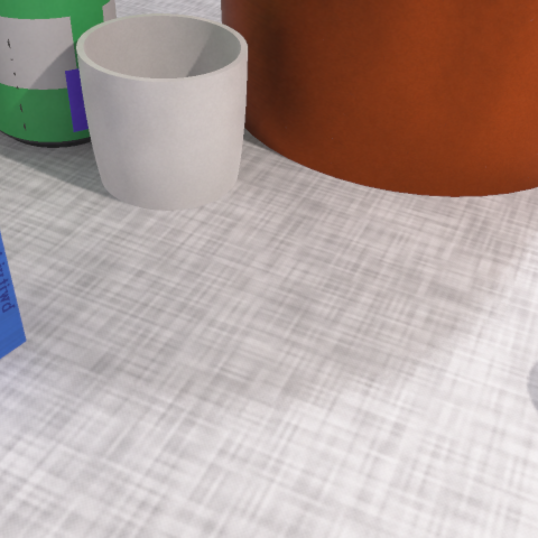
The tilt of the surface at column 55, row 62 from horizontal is 90°.
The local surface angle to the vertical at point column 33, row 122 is 0°.
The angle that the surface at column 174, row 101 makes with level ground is 90°.
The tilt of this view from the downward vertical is 51°.
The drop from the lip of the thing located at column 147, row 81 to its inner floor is 4.9 cm.
